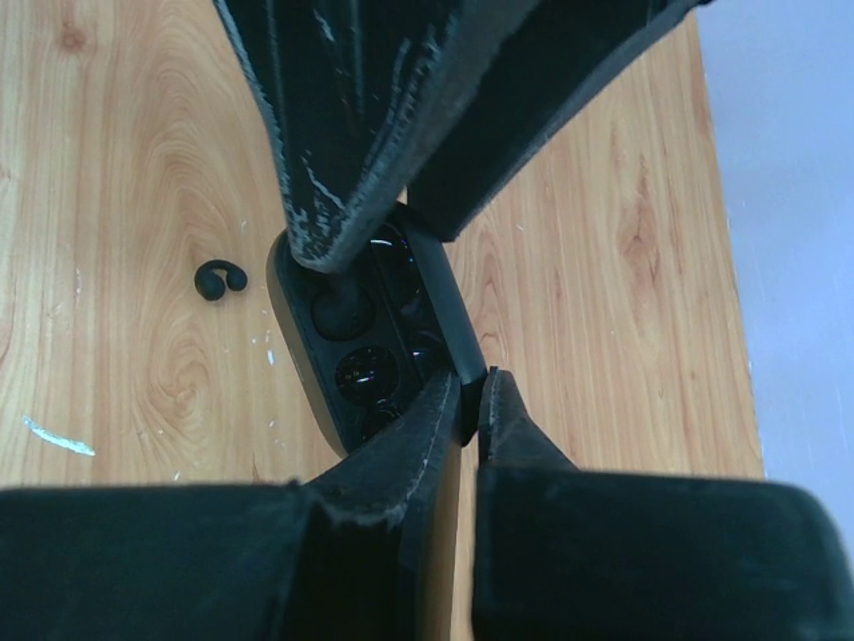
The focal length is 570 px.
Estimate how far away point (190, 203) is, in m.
0.324
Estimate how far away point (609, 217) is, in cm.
52.4
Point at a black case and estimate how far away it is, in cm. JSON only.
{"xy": [368, 366], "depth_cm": 14.0}
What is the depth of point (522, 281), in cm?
45.4
